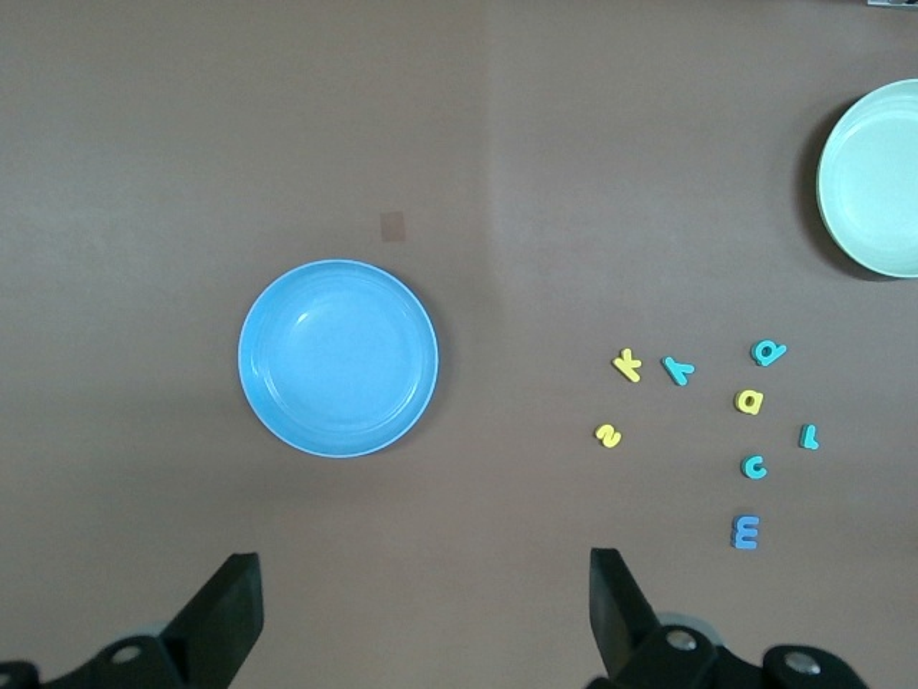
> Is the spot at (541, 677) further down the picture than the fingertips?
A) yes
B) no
A)
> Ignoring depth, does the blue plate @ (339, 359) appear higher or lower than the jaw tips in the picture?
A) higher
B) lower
A)
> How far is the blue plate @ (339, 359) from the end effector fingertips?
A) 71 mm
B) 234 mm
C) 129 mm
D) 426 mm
D)
